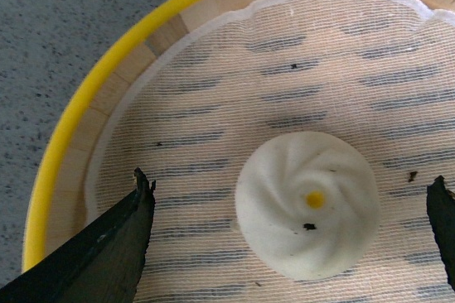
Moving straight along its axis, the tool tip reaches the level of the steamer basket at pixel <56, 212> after 0.009 meters.
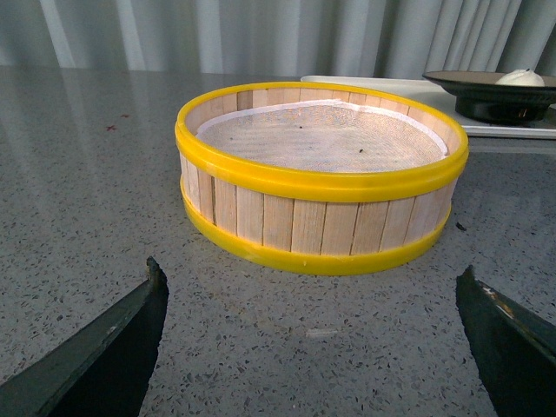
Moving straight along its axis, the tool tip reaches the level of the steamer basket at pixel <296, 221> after 0.088 meters.
